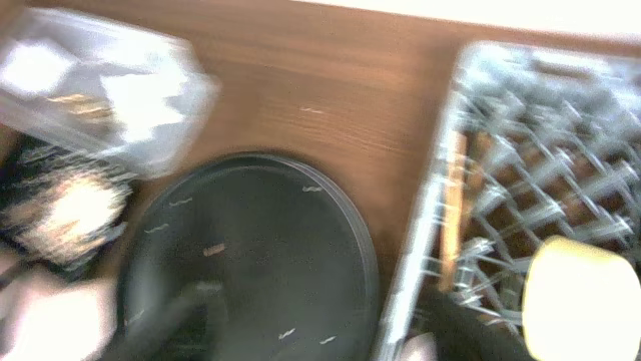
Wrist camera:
- Which is farther from the spot the photo was taken from, pixel (340, 55) or pixel (224, 338)?
= pixel (340, 55)
- In terms of depth, which comes first from the camera: pixel (353, 102) or pixel (89, 40)?
= pixel (353, 102)
- What's the camera depth reading for pixel (33, 29)? [inches] No need to be exact.
= 22
